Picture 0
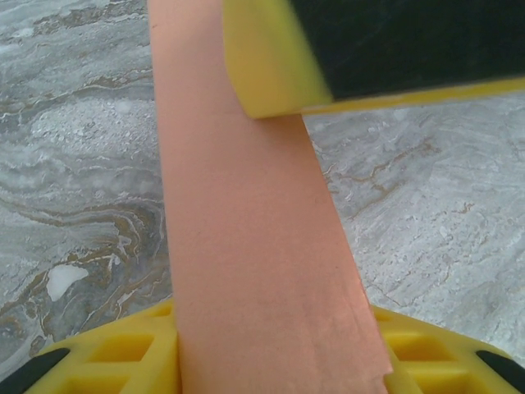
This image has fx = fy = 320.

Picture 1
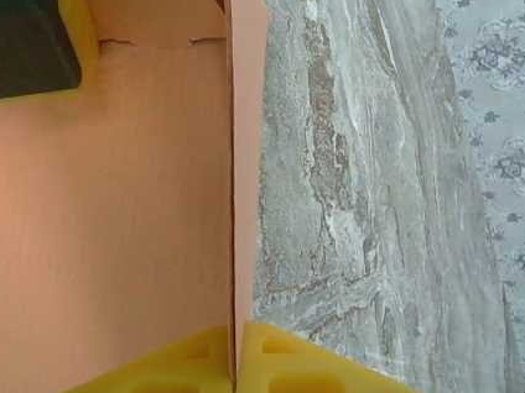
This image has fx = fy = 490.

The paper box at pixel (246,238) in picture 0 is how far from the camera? About 7.1cm.
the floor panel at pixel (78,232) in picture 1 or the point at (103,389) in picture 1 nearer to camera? The point at (103,389) in picture 1.
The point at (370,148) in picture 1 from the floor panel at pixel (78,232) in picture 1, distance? About 24.9cm.
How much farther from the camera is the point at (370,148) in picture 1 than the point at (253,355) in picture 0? 27.9cm.
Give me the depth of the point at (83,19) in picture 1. About 10.1cm.
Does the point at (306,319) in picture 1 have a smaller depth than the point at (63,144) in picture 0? No.
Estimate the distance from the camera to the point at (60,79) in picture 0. About 25.0cm.
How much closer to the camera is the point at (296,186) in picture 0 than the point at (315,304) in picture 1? 21.6cm.
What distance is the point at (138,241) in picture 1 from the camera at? About 12.9cm.
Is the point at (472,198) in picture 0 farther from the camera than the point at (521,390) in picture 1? No.
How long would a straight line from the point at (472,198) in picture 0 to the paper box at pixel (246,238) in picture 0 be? About 18.8cm.
